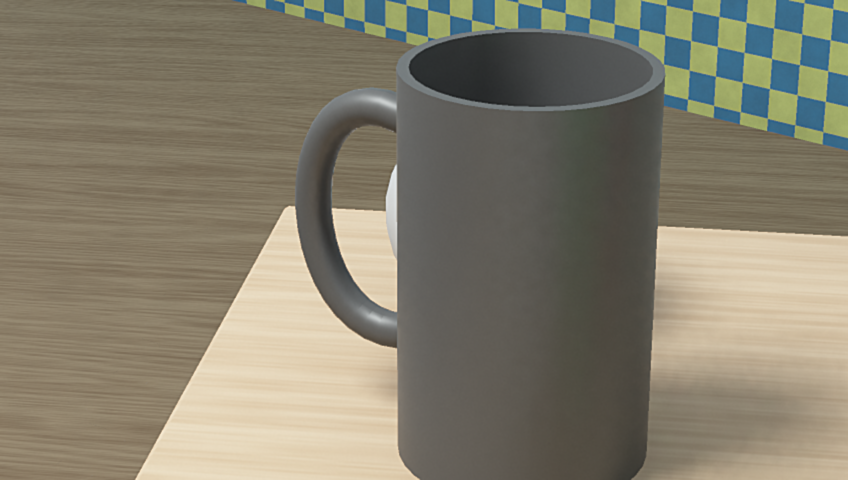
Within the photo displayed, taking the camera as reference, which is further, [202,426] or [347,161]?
[347,161]

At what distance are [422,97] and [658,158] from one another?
62mm

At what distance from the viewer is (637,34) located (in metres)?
3.52

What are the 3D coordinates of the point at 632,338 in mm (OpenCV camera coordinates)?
(52, 25, 513)

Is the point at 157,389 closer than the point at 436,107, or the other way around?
the point at 436,107

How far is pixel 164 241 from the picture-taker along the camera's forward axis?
2.97 meters

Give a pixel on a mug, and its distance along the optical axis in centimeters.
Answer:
(509, 250), 49.1 centimeters

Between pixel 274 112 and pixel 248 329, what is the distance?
2898 millimetres

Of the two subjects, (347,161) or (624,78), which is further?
(347,161)

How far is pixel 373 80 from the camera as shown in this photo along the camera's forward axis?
3.66 metres

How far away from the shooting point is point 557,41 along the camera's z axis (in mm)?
535

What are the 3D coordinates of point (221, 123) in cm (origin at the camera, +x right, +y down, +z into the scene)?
(-33.9, -19.5, 344.3)

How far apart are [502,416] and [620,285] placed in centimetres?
4.4

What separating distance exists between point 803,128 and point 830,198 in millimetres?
265

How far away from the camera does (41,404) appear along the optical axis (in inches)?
98.21

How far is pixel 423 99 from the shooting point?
0.49 meters

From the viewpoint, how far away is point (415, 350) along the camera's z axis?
51.8 cm

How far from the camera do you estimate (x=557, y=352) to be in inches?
19.75
